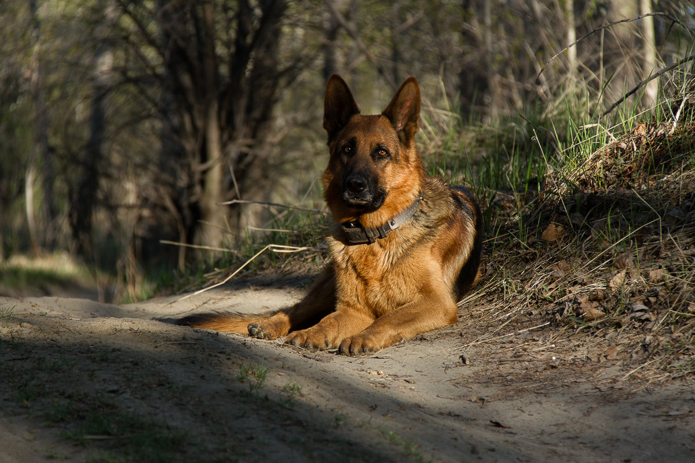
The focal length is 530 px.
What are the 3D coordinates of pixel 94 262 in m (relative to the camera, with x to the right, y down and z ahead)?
(-5.34, 0.65, 11.22)

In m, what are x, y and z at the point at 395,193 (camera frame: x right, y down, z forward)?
(0.40, -0.32, 4.49)

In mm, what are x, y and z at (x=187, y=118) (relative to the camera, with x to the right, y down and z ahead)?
(-2947, -2091, 9805)

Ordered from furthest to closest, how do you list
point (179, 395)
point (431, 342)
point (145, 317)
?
point (145, 317)
point (431, 342)
point (179, 395)

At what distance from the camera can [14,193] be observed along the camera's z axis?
13.4 meters

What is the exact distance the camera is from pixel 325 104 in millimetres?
4758

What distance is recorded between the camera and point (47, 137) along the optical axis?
1071 cm

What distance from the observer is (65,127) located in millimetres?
9250

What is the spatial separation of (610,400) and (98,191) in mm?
10034

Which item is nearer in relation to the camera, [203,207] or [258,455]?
[258,455]

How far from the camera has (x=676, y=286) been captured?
3535 mm

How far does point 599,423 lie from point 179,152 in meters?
9.55

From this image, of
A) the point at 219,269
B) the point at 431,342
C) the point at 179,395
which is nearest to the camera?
the point at 179,395

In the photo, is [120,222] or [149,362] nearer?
[149,362]

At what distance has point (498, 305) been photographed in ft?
14.6

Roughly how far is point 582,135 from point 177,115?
7.82m

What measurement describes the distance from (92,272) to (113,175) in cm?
206

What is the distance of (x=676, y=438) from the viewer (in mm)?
2420

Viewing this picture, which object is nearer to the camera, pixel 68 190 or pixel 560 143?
pixel 560 143

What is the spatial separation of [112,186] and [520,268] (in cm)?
868

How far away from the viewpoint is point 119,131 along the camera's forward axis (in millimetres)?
10227

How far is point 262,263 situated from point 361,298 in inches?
123

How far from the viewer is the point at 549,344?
3.67 metres
